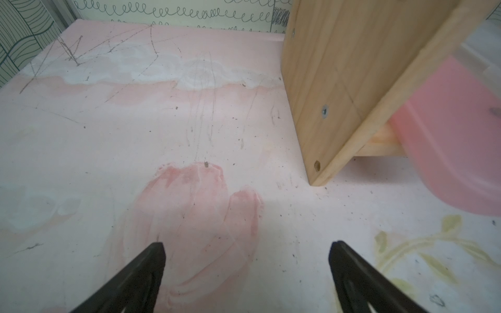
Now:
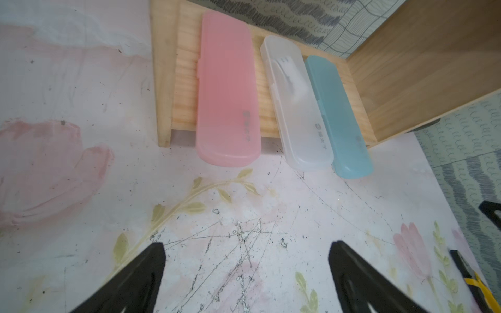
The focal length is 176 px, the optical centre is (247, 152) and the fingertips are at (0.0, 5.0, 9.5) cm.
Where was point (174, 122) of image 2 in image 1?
[370, 143]
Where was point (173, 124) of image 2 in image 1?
[364, 147]
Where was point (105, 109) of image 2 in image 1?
[242, 145]
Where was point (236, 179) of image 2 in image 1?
[442, 235]
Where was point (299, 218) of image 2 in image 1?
out of view
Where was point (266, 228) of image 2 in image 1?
out of view
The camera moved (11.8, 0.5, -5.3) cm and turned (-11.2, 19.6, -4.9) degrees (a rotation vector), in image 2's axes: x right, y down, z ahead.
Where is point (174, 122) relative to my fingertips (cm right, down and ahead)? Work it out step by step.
In image 1: (370, 143)
Lens distortion: small
Corrected for the turn = (370, 143) rotated by (11.2, -19.6, 4.9) degrees = (298, 118)
Disparity in x = 298 - 174 = 124 px
Pixels from centre = 298 - 247 = 51 px
Depth = (focal length * move right - pixels from centre * move ahead) / disparity = (176 * 11.8 - 51 * (-5.3)) / 124 = (2076.8 - (-270.3)) / 124 = 2347.1 / 124 = 18.9 cm
Right of the camera: about -7.8 cm
Down from the camera: about -3.0 cm
Offset = (right, down, depth) - fingertips = (-7.8, -3.0, 18.9) - (0.0, 5.0, 9.5) = (-7.8, -8.0, 9.4) cm
Is that point where the fingertips would close? no
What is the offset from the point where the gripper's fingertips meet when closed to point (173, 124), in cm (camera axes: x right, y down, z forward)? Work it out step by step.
In image 1: (364, 147)
Lens distortion: small
Corrected for the turn = (364, 147) rotated by (11.2, -19.6, 4.9) degrees = (294, 121)
Disparity in x = 294 - 173 = 121 px
Pixels from centre = 294 - 247 = 47 px
Depth = (focal length * move right - pixels from centre * move ahead) / disparity = (176 * 11.8 - 47 * (-5.3)) / 121 = (2076.8 - (-249.1)) / 121 = 2325.9 / 121 = 19.2 cm
Right of the camera: about -8.1 cm
Down from the camera: about -2.8 cm
Offset = (right, down, depth) - fingertips = (-8.1, -2.8, 19.2) - (0.0, 5.0, 9.5) = (-8.1, -7.8, 9.7) cm
Is that point where the fingertips would close? no
